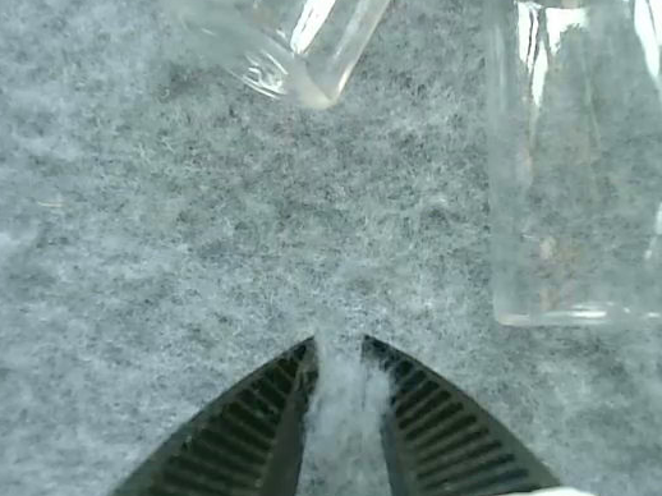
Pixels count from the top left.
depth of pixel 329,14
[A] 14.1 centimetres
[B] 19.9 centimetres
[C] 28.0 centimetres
[A] 14.1 centimetres
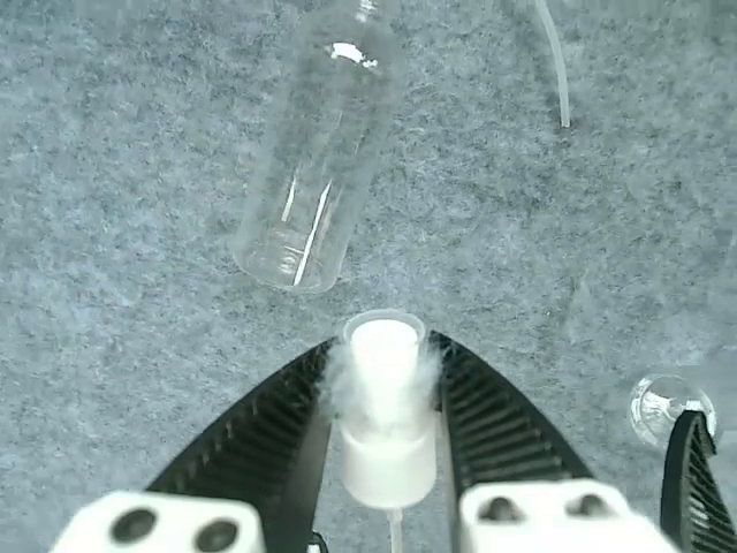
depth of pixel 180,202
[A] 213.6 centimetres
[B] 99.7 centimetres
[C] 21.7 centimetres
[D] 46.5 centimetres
[C] 21.7 centimetres
